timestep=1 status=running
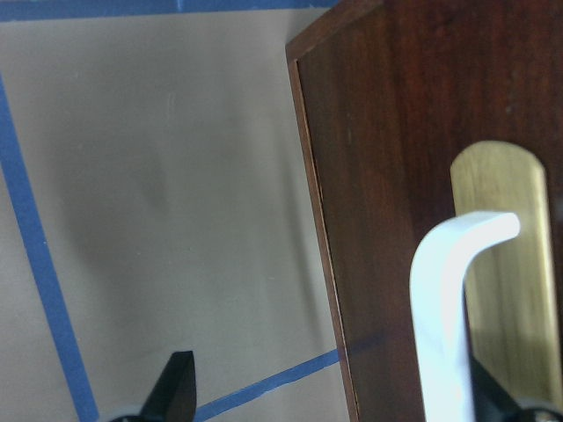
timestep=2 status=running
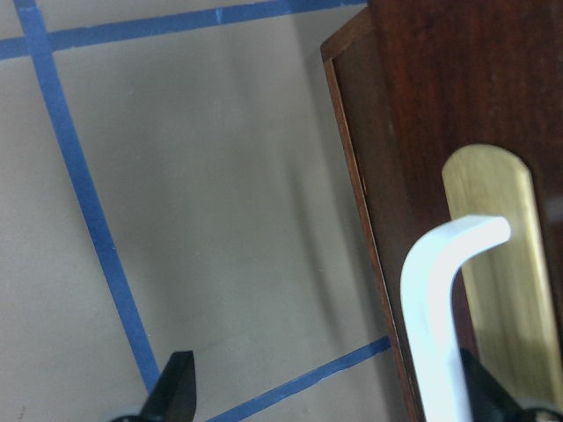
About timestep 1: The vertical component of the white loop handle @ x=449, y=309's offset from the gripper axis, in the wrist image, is 3.3 cm up.
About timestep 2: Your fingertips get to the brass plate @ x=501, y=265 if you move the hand 6.1 cm to the right, 4.2 cm up and 1.8 cm back.
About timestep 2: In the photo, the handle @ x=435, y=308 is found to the right of the gripper.
